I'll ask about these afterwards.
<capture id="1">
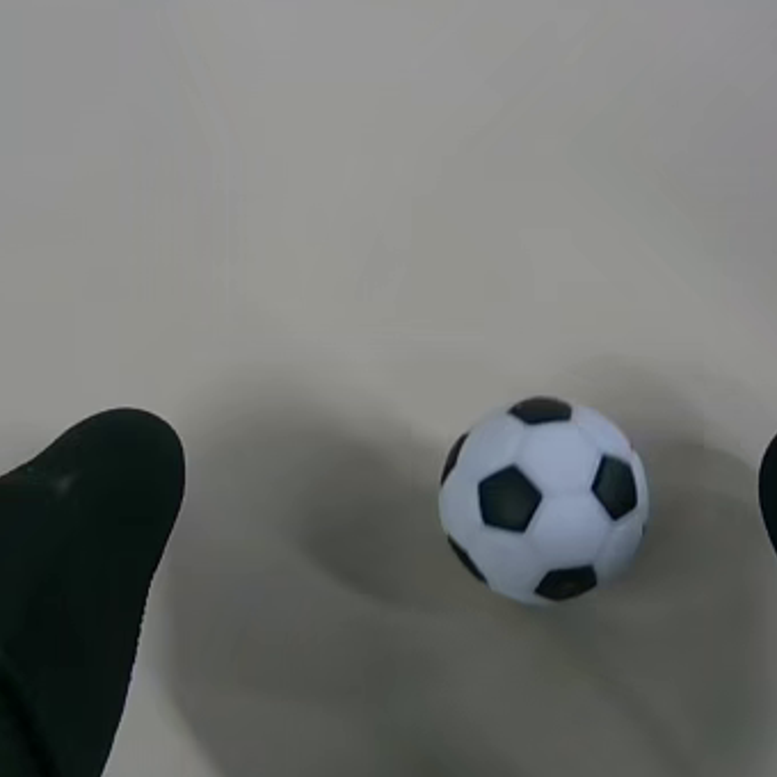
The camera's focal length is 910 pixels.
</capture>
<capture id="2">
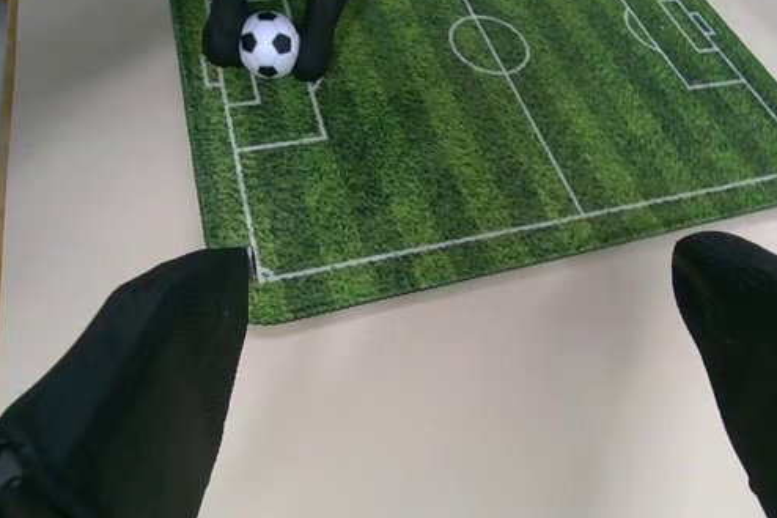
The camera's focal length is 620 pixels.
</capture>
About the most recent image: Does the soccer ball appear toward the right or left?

left

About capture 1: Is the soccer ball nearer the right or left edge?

right

